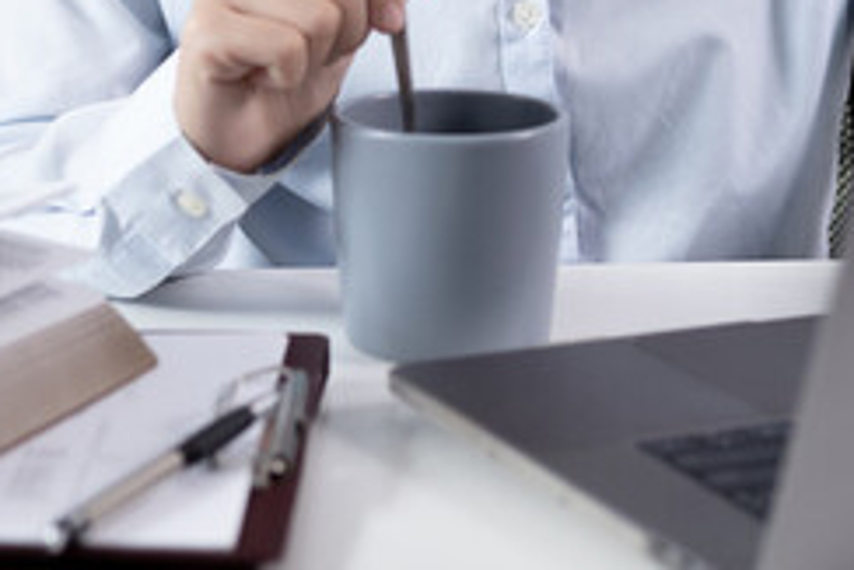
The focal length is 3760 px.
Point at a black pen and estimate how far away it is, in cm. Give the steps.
Pixel: (155, 473)
Edge pixels: (57, 533), (253, 414)
Apparent size = √((253 - 57)² + (533 - 414)²) = 229 px
Actual size ≈ 7.4 cm
Distance from the camera = focal length × actual size / apparent size = 3760 × 7.4 / 229 = 121.5 cm
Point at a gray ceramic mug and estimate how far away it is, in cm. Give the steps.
Pixel: (449, 222)
Edge pixels: (428, 358), (467, 92)
Apparent size = √((467 - 428)² + (358 - 92)²) = 269 px
Actual size ≈ 9.8 cm
Distance from the camera = focal length × actual size / apparent size = 3760 × 9.8 / 269 = 137.0 cm
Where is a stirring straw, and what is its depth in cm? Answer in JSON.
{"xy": [404, 47], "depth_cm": 140.1}
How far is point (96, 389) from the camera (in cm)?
129.6
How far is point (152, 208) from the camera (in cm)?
150.5
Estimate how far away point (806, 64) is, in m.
1.81
